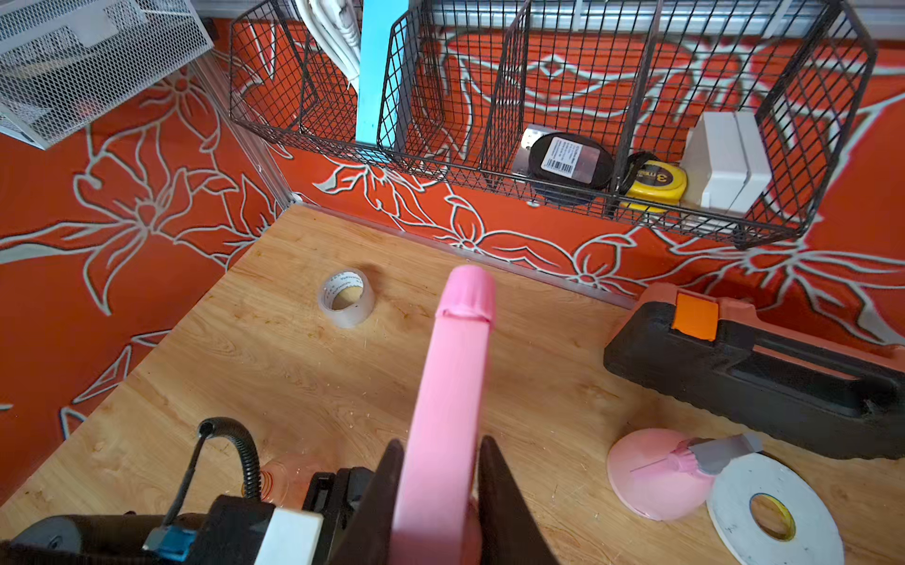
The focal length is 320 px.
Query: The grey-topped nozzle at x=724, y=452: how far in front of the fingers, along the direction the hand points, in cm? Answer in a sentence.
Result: Along where the gripper points, the separation between its tips and the grey-topped nozzle at x=724, y=452 is 10.4 cm.
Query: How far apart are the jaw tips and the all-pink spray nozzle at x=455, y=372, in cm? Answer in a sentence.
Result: Measured from the fingertips, the all-pink spray nozzle at x=455, y=372 is 3.7 cm away.
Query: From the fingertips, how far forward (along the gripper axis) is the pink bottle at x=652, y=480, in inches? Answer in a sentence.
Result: In the gripper's forward direction, the gap from the tips to the pink bottle at x=652, y=480 measures 4.9 in.
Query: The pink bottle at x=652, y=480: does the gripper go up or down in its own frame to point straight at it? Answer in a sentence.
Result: In gripper coordinates, pointing straight at the pink bottle at x=652, y=480 requires the gripper to move down.
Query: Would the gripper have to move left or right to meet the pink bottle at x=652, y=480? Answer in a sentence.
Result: Compared with the jaws, the pink bottle at x=652, y=480 is off to the right.
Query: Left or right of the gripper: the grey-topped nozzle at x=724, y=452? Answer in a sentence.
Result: Relative to the end effector, the grey-topped nozzle at x=724, y=452 falls on the right.
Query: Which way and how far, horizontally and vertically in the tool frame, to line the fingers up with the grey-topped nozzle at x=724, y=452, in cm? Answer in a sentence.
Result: In the gripper's frame, pointing the fingers straight at the grey-topped nozzle at x=724, y=452 calls for a shift of 22.1 cm right and 14.0 cm down.
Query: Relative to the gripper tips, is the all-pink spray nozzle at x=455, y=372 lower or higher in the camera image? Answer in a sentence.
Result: In the camera image, the all-pink spray nozzle at x=455, y=372 appears higher than the gripper tips.
